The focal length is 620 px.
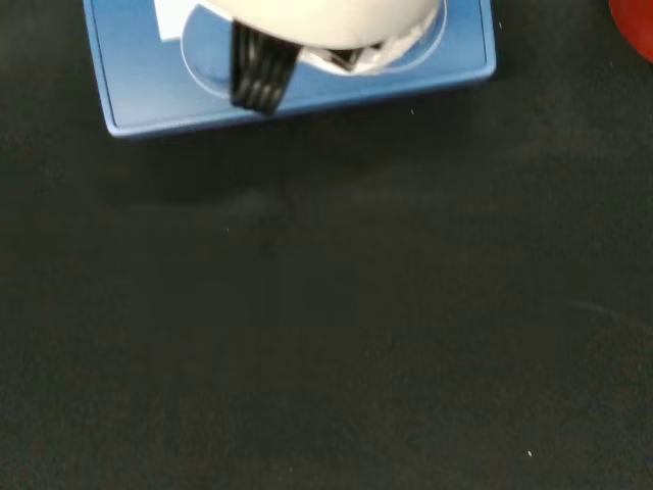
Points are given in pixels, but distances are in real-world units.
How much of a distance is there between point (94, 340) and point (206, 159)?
0.09m

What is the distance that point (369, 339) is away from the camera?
0.25 metres

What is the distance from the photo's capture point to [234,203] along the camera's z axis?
271 millimetres

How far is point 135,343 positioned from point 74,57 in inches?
5.50

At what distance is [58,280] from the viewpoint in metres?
0.27

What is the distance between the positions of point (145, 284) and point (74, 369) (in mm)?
45

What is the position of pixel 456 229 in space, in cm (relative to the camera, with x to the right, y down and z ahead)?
(5.2, -0.7, 25.7)

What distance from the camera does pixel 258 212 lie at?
0.27 metres

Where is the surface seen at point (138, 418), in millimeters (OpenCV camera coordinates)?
(-77, 70, 255)

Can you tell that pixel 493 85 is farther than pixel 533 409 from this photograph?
Yes

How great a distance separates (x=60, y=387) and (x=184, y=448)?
6.0 cm

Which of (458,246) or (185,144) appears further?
(185,144)

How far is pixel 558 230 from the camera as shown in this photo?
0.826 ft

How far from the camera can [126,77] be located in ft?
0.83

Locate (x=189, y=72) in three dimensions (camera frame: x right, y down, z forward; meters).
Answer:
(-0.056, -0.069, 0.250)

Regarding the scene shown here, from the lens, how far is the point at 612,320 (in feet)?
0.79

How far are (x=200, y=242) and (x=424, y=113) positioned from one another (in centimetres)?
11.2

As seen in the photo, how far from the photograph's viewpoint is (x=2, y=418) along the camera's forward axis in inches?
10.30

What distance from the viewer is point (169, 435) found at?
0.25m

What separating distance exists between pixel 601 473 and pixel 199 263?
0.577 feet
